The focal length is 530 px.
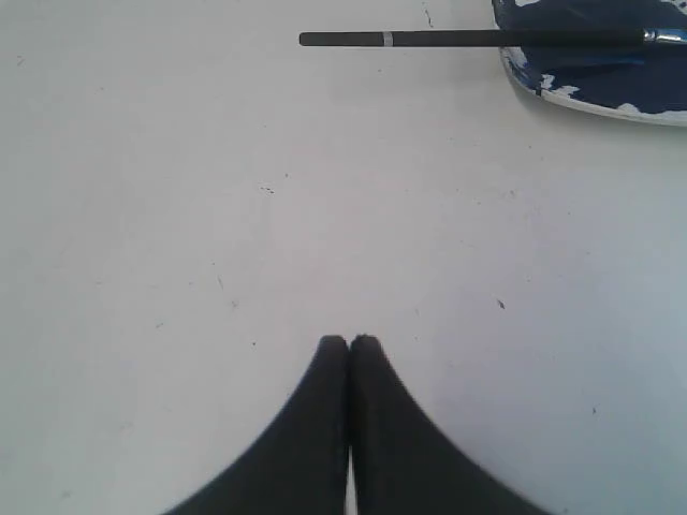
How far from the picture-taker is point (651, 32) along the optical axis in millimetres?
353

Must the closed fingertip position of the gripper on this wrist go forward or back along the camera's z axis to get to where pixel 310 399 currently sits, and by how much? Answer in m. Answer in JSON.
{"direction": "back", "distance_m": 0.032}

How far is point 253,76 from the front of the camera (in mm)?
392

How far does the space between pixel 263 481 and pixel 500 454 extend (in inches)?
6.69

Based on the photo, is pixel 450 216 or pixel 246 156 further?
pixel 246 156

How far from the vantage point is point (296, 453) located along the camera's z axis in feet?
0.239

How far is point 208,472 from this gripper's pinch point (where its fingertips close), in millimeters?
121

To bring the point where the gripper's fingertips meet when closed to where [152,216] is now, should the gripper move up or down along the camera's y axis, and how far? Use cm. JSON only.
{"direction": "up", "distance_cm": 4.2}

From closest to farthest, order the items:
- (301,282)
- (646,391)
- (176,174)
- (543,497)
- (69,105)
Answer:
1. (543,497)
2. (646,391)
3. (301,282)
4. (176,174)
5. (69,105)

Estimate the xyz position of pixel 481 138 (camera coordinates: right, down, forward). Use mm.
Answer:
(88, -60, 337)

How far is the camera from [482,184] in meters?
0.309

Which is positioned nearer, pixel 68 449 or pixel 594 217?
pixel 68 449

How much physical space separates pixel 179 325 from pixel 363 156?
15.0 cm

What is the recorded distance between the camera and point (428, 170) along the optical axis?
0.319 metres

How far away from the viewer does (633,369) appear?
0.758 ft

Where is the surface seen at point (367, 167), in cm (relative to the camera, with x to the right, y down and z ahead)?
(1.5, -4.0, 32.1)

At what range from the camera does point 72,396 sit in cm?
23.1

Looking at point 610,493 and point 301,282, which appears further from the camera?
point 301,282

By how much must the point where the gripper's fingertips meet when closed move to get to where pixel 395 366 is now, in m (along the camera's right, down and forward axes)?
(0.022, 0.027, 0.115)

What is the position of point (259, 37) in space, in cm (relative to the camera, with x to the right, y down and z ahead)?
(-6.8, -15.9, 43.0)

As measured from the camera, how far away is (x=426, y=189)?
30.8 centimetres

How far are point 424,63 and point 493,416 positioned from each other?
26.9 cm

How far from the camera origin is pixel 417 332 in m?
0.245

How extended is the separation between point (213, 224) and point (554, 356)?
0.186 metres

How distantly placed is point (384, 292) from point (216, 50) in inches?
10.32

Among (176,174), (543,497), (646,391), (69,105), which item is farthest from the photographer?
(69,105)

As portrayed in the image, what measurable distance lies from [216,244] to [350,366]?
0.199 meters
